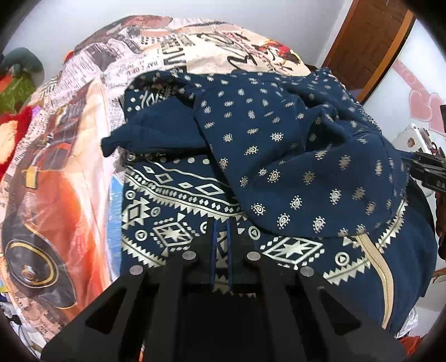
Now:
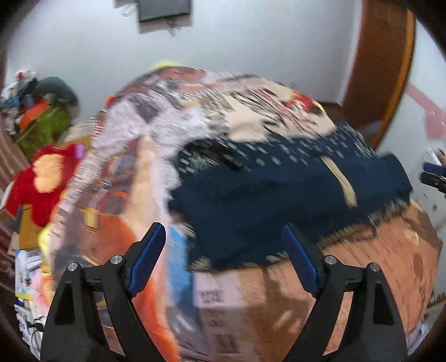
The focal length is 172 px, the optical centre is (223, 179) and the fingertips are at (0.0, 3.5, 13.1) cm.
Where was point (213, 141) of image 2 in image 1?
[163, 73]
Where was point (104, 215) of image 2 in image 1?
[43, 171]
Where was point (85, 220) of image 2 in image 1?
[25, 181]
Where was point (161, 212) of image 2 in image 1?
[104, 161]
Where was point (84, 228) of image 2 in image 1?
[24, 190]
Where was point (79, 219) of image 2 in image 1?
[20, 180]
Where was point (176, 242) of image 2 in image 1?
[115, 195]
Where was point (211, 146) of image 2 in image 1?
[160, 78]
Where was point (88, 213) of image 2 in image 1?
[28, 172]
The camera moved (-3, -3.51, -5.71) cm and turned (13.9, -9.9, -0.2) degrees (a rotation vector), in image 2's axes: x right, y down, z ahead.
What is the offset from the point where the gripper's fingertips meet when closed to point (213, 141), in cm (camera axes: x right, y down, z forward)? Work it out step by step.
In image 1: (163, 73)
Lens distortion: too large to triangulate
Depth by eye ≈ 31.7 cm
Right of the camera = (x - centre x) · depth / focal length = (213 - 223) · 31.7 / 172 = -1.8 cm
Down from the camera = (y - centre y) · depth / focal length = (141 - 179) · 31.7 / 172 = -7.0 cm
Offset = (right, down, depth) - fingertips = (-1.8, -7.0, 31.7) - (0.0, 3.5, 13.1) = (-1.8, -10.5, 18.6) cm
Between the fingers? no
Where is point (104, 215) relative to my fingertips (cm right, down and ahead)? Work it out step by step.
In image 1: (43, 171)
Lens distortion: too large to triangulate
Depth by eye ≈ 24.7 cm
Right of the camera ≈ -21.2 cm
Down from the camera ≈ 6.4 cm
Offset = (right, down, depth) - fingertips = (-21.2, 6.4, 24.7) - (0.0, 3.5, 13.1) = (-21.2, 2.9, 11.6) cm
Between the fingers? no
